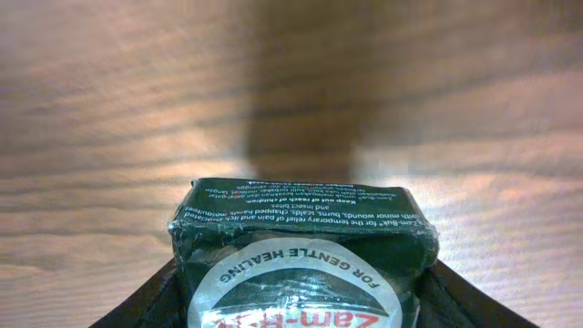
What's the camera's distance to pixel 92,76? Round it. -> Somewhere near 15 cm.
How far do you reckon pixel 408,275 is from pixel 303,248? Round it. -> Just about 3 cm.
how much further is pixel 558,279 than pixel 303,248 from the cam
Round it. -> by 7 cm
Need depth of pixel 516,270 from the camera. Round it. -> Around 14 cm.
